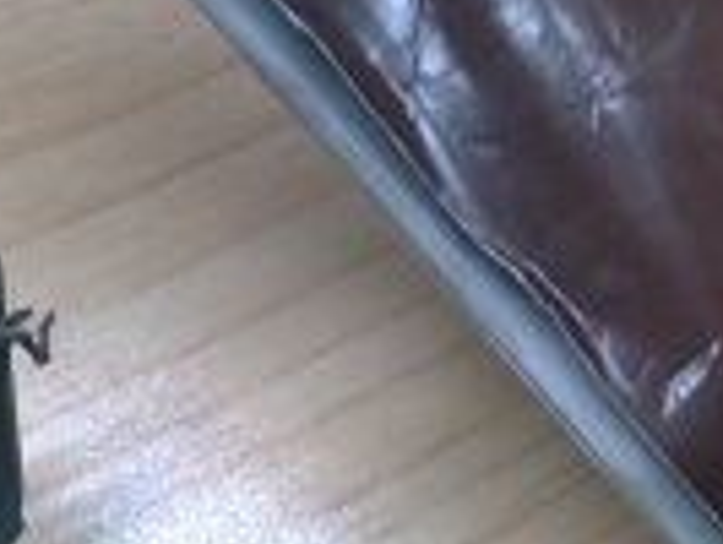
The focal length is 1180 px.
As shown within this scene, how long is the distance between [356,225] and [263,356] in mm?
20

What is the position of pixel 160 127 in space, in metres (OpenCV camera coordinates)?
(-0.024, -0.017, 0.139)

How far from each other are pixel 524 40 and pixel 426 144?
0.011m

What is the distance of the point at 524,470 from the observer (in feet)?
0.413

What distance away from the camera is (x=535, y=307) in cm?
9.0

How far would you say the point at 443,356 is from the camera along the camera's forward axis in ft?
0.429

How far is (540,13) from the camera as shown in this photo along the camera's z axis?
89mm

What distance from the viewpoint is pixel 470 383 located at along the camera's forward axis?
0.425ft

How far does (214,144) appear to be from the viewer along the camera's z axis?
13.9 centimetres

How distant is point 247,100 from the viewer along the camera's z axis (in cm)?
14.3

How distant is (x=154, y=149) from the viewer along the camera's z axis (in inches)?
5.42

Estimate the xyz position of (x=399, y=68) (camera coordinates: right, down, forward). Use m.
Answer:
(0.003, -0.015, 0.085)

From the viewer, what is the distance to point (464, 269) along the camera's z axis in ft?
0.290

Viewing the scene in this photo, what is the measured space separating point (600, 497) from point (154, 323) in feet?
0.167

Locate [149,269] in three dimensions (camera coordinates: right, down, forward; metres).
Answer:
(-0.023, 0.000, 0.130)
